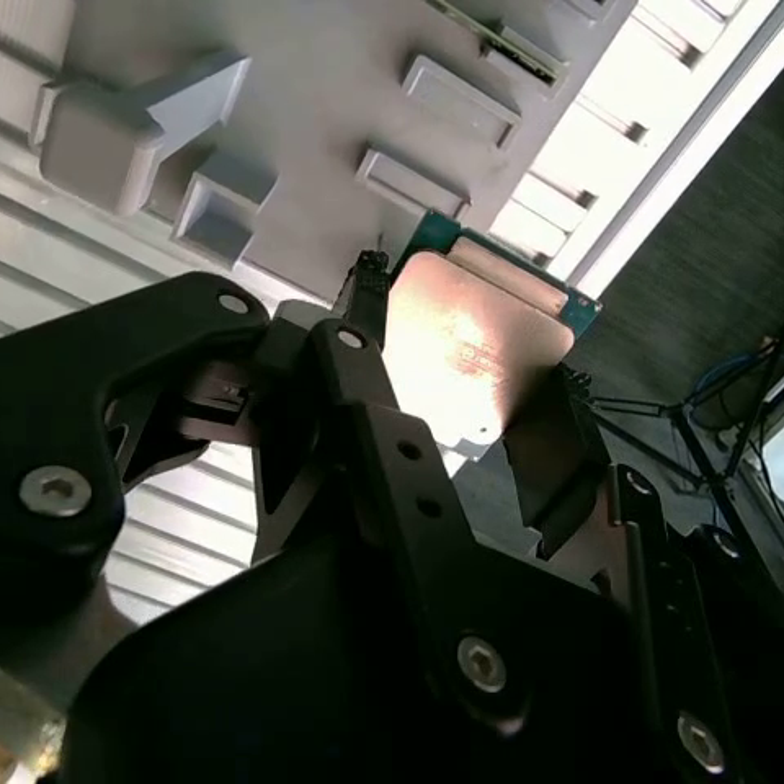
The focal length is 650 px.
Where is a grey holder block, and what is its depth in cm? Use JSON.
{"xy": [445, 93], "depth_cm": 29.7}
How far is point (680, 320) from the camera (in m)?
1.312
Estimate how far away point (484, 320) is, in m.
0.141
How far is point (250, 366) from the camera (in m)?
0.101
